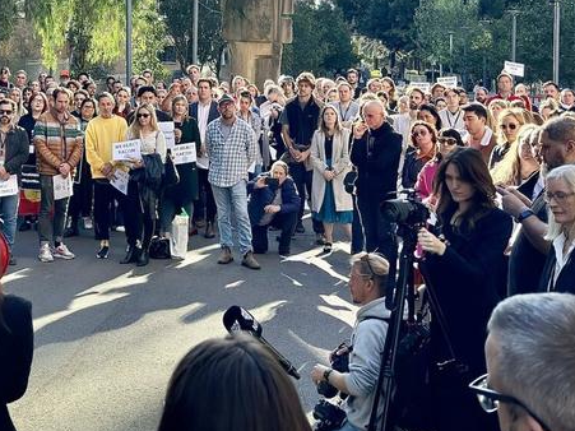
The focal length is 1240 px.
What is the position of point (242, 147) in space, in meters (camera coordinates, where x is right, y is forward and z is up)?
(-0.49, 13.62, 0.75)

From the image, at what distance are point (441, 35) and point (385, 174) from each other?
5325cm

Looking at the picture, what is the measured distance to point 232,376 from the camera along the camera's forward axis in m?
2.67

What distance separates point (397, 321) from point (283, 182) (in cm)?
919

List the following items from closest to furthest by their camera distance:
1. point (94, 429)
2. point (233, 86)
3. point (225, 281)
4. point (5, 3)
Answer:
point (94, 429) → point (225, 281) → point (233, 86) → point (5, 3)

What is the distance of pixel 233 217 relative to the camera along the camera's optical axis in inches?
538

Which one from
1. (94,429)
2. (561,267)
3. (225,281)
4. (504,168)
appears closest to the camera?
(561,267)

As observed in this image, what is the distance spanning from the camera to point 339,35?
7014 centimetres

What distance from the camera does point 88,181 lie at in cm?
1591

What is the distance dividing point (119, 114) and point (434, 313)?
10789 millimetres

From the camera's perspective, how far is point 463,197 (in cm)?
633

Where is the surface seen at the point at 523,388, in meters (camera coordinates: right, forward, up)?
(0.51, 2.72, -0.38)

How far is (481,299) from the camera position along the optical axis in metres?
5.76

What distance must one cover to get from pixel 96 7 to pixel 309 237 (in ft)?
64.2

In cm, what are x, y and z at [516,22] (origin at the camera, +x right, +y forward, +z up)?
(882, 4810, 743)

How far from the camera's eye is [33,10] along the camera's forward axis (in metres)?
33.1

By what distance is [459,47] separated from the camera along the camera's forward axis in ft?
210

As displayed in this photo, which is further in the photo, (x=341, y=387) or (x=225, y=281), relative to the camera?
(x=225, y=281)

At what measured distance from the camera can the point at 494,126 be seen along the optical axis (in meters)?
12.8

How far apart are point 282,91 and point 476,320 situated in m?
14.7

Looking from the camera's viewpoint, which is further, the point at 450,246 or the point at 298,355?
the point at 298,355

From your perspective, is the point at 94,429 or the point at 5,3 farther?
the point at 5,3

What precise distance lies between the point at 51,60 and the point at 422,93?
20014mm
